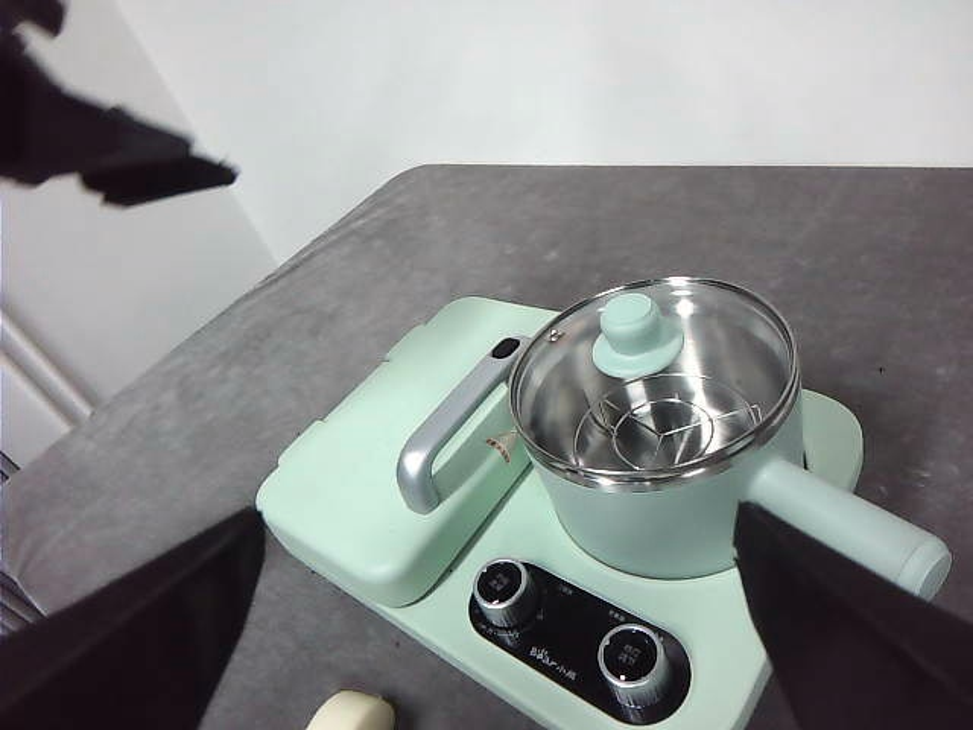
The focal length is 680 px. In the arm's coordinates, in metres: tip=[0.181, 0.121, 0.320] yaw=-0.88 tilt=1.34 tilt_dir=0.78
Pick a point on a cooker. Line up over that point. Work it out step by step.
Cooker: at (365, 472)
Spot straight below the gripper: below the picture
Gap right in the picture ≈ -0.171 m
Gap up in the picture ≈ 0.262 m
Picture right, in the arm's axes = (cos(yaw), sin(yaw)) = (cos(-0.88), sin(-0.88)) = (0.637, -0.771)
Picture up, in the arm's axes = (-sin(yaw), cos(yaw)) = (0.771, 0.637)
Move = gap right × picture right + gap up × picture up = -0.171 × (0.637, -0.771) + 0.262 × (0.771, 0.637) = (0.093, 0.299) m
Goal = tip + move = (0.181, 0.121) + (0.093, 0.299) = (0.274, 0.420) m
Length of the move = √(0.093² + 0.299²) = 0.313 m
Lined up already (within 0.02 m)? 0.313 ≥ 0.02, so no
